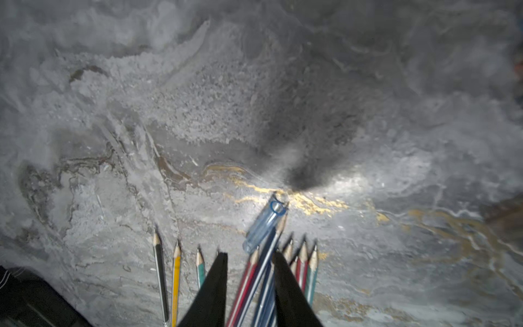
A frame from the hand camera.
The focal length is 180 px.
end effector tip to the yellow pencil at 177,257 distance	120 mm
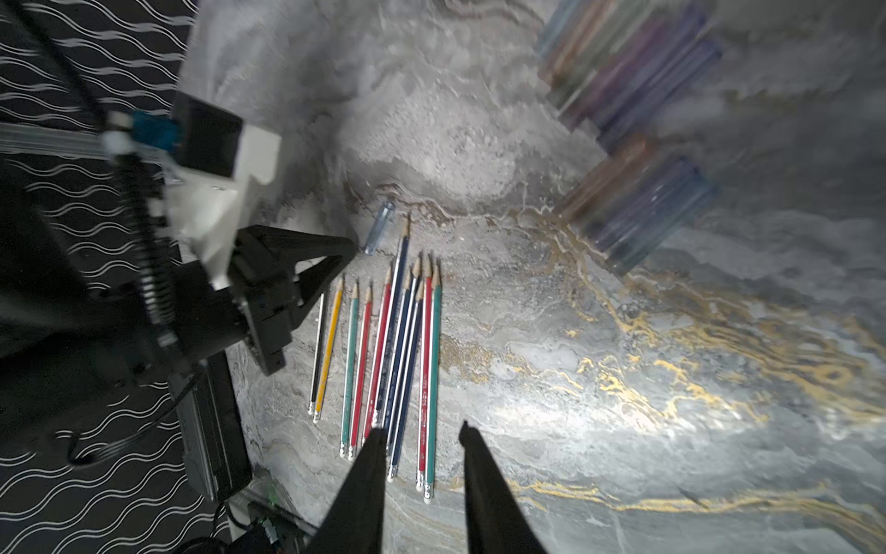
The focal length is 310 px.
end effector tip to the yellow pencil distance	229 mm
